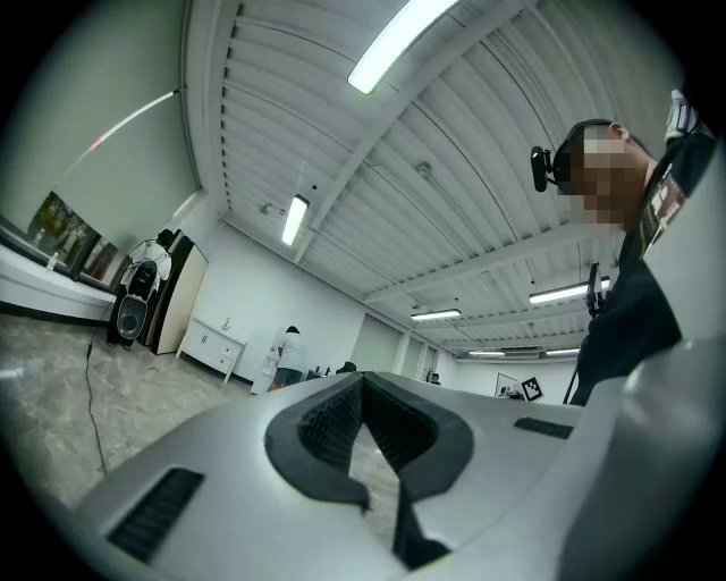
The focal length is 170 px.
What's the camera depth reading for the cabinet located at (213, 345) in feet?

8 feet

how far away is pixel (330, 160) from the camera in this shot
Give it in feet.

5 feet

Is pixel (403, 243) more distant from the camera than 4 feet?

yes

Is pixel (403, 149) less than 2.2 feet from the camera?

no

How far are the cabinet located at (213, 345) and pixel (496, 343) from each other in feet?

23 feet

